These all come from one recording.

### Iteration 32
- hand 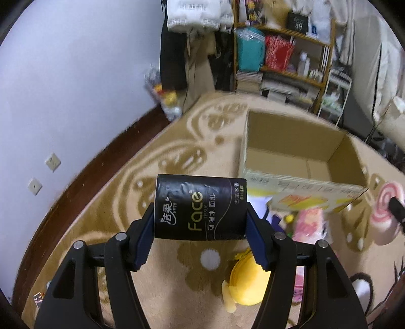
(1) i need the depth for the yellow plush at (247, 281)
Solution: 15 centimeters

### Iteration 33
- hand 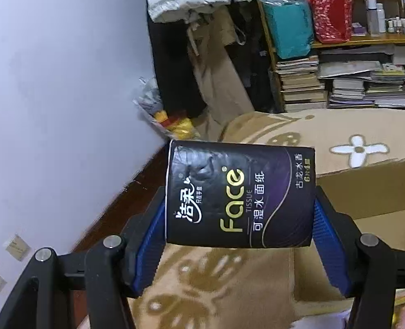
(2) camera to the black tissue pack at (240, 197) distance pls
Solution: 10 centimeters

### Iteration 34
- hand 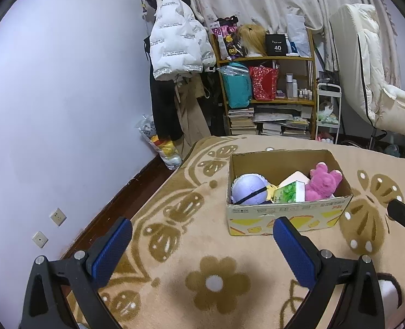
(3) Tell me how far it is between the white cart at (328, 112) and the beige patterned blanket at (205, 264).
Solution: 125 centimeters
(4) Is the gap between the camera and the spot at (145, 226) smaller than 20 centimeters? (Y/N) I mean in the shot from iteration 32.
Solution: Y
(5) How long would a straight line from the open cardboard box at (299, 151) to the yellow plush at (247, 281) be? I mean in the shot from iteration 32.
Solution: 29 centimeters
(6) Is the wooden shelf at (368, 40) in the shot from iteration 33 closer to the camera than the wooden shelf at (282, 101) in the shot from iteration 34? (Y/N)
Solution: Y
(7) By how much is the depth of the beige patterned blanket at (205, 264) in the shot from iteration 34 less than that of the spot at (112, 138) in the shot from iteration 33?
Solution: 84 centimeters
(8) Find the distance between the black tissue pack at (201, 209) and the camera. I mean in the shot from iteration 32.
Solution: 10 centimeters
